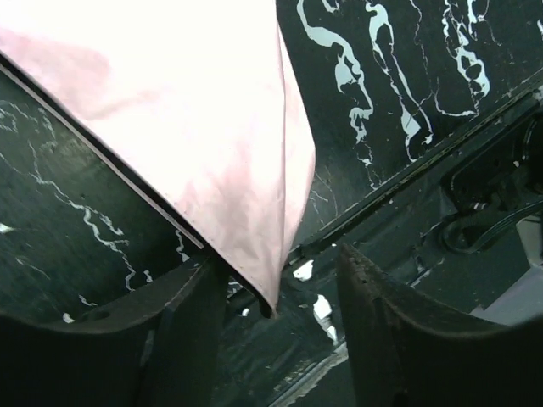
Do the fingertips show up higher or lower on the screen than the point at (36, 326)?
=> Higher
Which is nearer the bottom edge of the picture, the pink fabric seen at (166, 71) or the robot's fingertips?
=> The robot's fingertips
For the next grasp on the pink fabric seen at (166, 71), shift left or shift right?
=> Left
